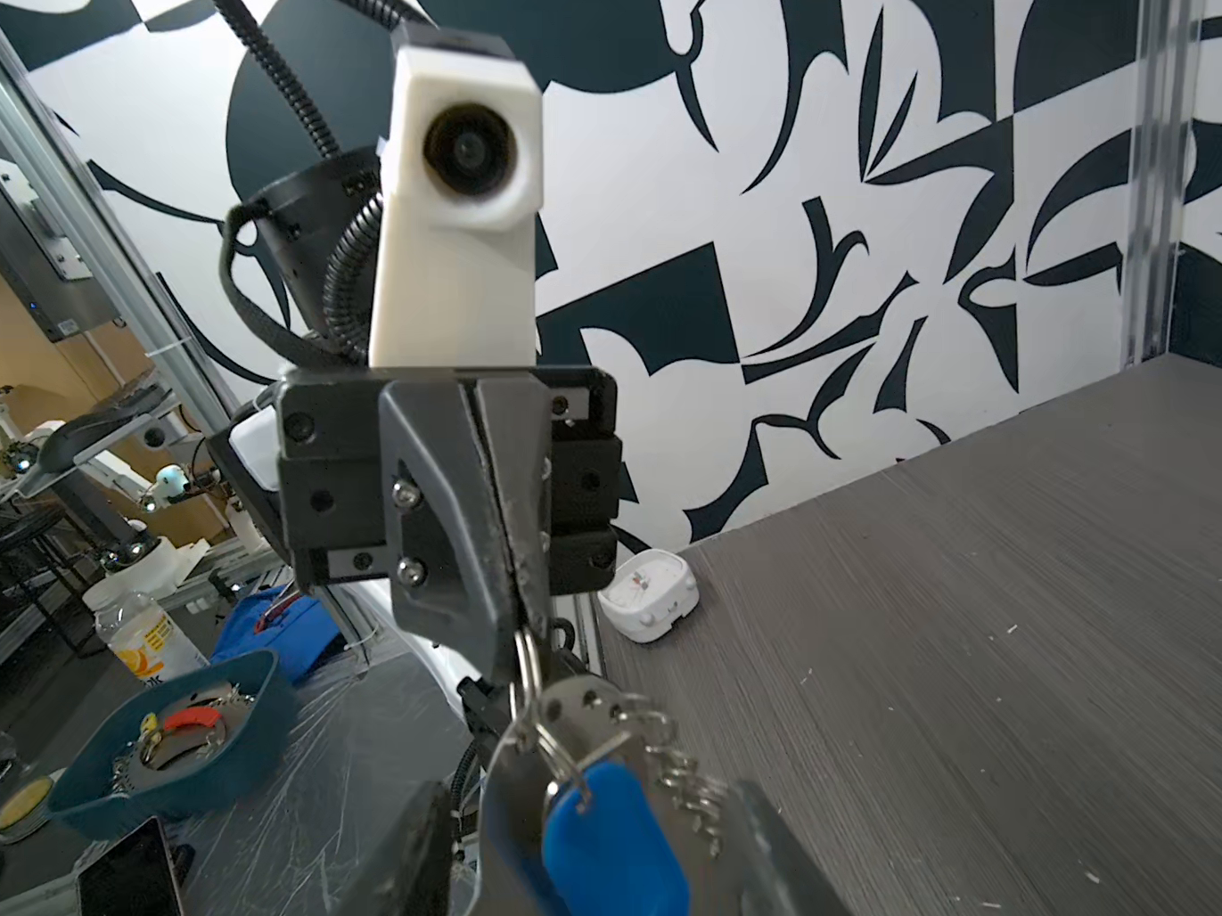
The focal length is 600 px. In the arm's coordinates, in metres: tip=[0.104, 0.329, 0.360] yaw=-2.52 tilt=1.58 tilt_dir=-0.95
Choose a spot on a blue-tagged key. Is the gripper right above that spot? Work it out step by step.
Blue-tagged key: at (611, 859)
Spot straight below the gripper: below the image
Gap right in the image ≈ 0.003 m
Gap up in the image ≈ -0.006 m, after correcting for the viewing angle (in raw pixels, the point is above the landing spot)
Image right, in the arm's axes = (cos(yaw), sin(yaw)) = (cos(-2.52), sin(-2.52)) = (-0.813, -0.582)
Image up, in the arm's axes = (-sin(yaw), cos(yaw)) = (0.582, -0.813)
Move = gap right × image right + gap up × image up = 0.003 × (-0.813, -0.582) + (-0.006) × (0.582, -0.813) = (-0.006, 0.003) m
New position = tip + move = (0.104, 0.329) + (-0.006, 0.003) = (0.098, 0.332) m
Length of the move = √((-0.006)² + 0.003²) = 0.007 m
Lined up (within 0.02 m)? 0.007 < 0.02, so yes
